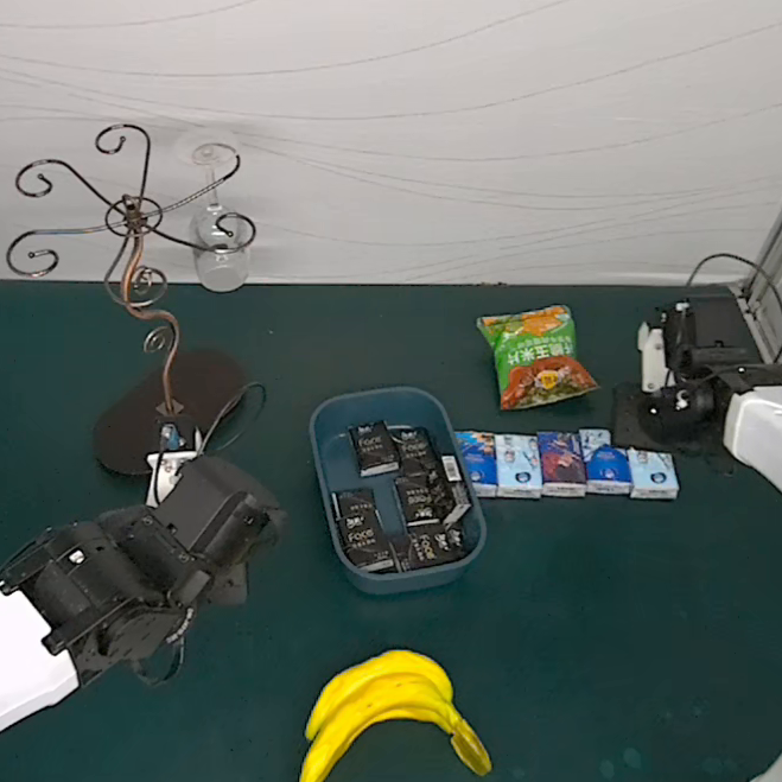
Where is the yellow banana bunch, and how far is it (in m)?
(398, 682), 0.821 m
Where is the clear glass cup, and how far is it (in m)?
(221, 265), 1.014 m
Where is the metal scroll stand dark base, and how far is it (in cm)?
(191, 400), 108.9 cm
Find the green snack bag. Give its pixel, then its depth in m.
(535, 354), 1.103 m
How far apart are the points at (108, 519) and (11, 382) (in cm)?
61.4
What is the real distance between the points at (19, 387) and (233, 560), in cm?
63.5
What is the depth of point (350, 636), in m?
0.919
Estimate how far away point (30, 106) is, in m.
1.037
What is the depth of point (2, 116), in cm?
102.9
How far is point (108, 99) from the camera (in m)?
1.038
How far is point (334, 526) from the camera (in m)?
0.922
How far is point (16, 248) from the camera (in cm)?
81.5
